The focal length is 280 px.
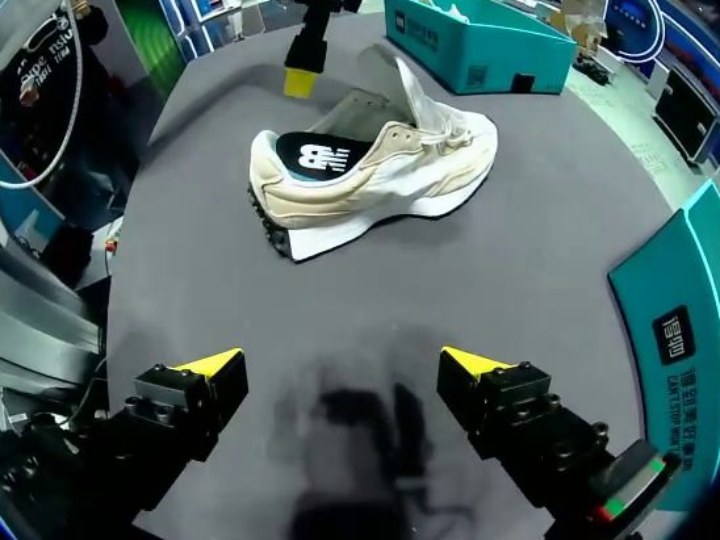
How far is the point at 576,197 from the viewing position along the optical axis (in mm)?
290

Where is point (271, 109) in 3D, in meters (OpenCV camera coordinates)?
(-0.150, -0.275, 0.404)

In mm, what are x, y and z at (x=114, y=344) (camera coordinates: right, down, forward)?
(-308, 103, 242)

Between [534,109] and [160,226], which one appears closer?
[160,226]

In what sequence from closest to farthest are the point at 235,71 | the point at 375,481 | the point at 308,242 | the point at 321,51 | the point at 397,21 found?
the point at 321,51 < the point at 375,481 < the point at 308,242 < the point at 397,21 < the point at 235,71

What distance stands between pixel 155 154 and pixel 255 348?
1.452ft

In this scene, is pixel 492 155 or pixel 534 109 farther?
pixel 534 109

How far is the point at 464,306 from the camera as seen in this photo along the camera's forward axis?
246 mm

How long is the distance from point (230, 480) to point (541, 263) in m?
0.382

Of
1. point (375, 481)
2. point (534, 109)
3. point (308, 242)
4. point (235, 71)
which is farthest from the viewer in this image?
point (235, 71)

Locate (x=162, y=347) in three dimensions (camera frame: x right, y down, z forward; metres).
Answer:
(-0.215, 0.090, 0.242)

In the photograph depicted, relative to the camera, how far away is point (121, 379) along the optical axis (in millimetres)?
223

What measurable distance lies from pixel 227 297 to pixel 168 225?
0.527 ft

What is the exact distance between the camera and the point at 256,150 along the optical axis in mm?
188

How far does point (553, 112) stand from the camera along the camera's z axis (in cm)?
37.4

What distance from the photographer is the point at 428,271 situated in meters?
0.264

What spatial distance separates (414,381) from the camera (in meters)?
0.222

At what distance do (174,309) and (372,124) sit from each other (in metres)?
0.295

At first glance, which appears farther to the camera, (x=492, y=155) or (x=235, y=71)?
(x=235, y=71)

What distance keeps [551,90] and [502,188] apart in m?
0.366

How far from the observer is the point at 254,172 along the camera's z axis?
0.657 feet

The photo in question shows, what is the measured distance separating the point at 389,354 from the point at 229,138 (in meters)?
0.399

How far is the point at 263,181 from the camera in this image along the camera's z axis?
0.201 meters
